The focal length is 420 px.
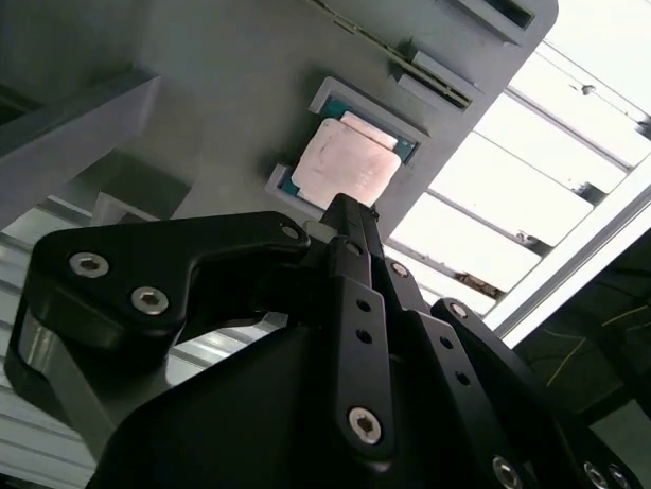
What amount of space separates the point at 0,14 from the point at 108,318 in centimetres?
19.8

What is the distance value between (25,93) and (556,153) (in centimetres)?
26.9

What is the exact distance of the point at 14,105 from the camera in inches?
7.71

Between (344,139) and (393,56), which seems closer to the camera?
(393,56)

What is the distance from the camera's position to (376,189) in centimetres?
20.7

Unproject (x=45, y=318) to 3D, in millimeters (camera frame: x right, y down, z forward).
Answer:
(-48, 13, 70)

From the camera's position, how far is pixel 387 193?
0.728ft

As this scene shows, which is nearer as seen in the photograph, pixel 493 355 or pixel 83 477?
pixel 493 355

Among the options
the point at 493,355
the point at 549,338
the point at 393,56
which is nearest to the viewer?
the point at 493,355

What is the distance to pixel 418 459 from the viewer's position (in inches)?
2.83

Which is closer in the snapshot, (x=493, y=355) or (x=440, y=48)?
(x=493, y=355)

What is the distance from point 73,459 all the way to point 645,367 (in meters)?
1.691

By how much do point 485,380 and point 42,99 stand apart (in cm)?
23.0

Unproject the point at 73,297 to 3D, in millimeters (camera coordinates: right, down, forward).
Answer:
(-40, 9, 66)

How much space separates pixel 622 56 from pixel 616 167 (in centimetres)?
5.6

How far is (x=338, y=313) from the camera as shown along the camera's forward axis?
3.48 inches

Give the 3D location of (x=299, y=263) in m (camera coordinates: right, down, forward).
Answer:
(-0.007, 0.005, 0.116)

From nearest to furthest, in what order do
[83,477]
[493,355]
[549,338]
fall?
[493,355]
[83,477]
[549,338]

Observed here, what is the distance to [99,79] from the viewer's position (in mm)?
197

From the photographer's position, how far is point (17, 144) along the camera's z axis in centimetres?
11.5

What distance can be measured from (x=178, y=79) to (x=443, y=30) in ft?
0.401

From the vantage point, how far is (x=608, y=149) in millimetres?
216

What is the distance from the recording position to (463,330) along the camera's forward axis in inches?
4.46
